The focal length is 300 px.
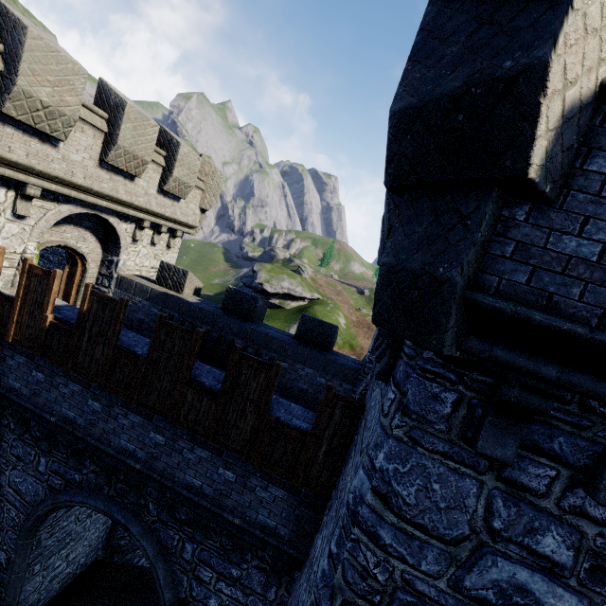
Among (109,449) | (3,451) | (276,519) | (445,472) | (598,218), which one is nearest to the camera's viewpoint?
(598,218)

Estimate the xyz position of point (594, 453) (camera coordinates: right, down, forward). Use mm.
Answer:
(2622, 1351, 2729)

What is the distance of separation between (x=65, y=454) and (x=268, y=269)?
4830 centimetres

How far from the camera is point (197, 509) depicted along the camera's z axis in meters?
7.00

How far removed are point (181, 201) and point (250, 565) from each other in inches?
498

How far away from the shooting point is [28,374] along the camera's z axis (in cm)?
795

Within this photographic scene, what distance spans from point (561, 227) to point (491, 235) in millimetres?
475

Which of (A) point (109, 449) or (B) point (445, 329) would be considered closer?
(B) point (445, 329)

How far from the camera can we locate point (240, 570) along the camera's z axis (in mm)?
7277

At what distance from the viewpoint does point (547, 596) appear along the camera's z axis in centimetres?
286

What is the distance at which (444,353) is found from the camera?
2.53 metres

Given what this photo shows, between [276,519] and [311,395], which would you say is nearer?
[276,519]

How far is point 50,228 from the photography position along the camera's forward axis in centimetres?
955

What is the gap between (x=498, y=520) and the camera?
2932 millimetres

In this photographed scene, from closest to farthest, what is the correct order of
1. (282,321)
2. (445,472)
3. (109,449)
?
(445,472)
(109,449)
(282,321)

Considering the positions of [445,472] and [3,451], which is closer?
[445,472]

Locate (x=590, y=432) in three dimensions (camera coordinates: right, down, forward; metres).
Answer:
(2.59, 1.16, 2.73)

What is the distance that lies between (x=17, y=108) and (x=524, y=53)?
933 centimetres

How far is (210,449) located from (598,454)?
6521mm

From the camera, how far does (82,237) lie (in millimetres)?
10641

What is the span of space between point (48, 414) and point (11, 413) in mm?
1540

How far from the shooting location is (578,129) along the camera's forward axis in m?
2.16

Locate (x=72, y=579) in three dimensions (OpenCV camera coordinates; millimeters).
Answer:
(-8858, 10640, 11641)
